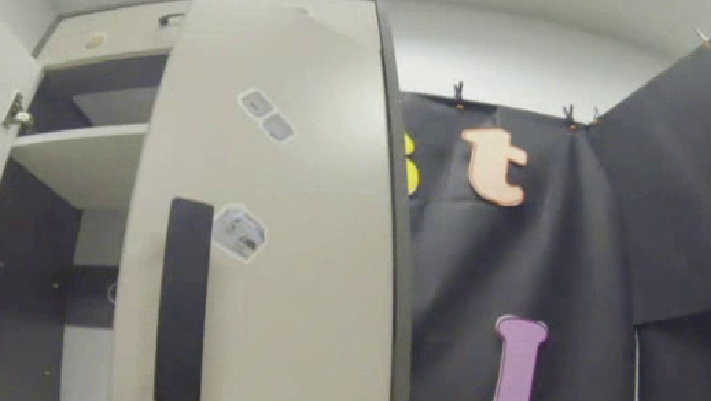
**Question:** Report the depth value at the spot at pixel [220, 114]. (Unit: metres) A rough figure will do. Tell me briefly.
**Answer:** In this image, the depth of the spot at pixel [220, 114] is roughly 0.44 m.

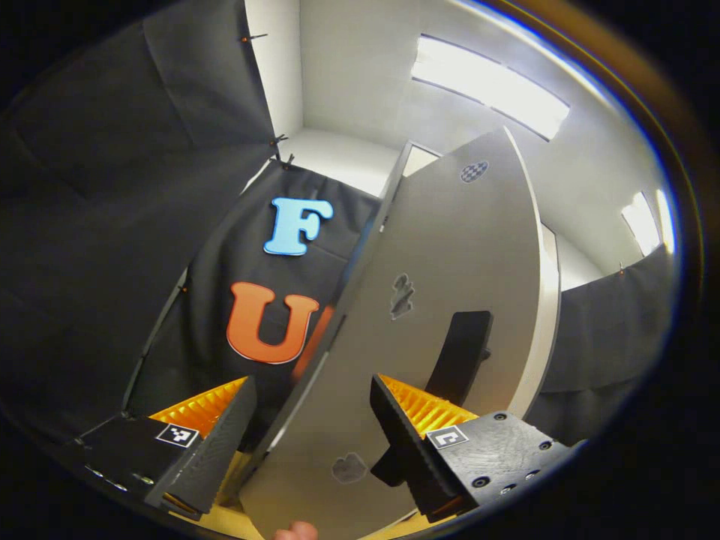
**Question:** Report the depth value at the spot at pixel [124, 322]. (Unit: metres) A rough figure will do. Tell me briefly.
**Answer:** In this image, the depth of the spot at pixel [124, 322] is roughly 0.48 m.

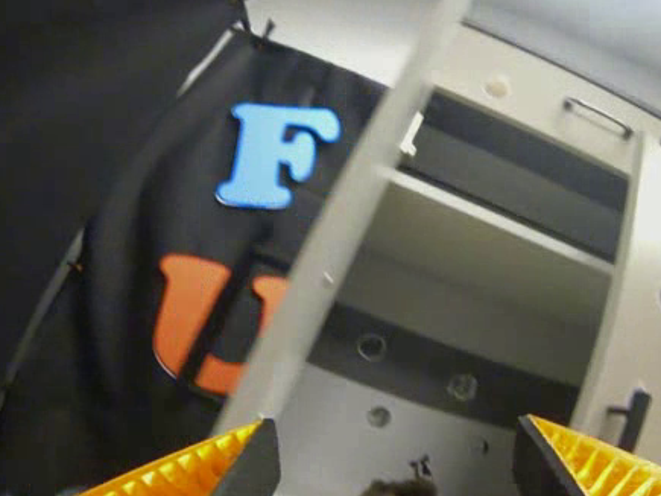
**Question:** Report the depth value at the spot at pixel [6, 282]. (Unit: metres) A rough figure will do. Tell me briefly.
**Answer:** In this image, the depth of the spot at pixel [6, 282] is roughly 0.82 m.

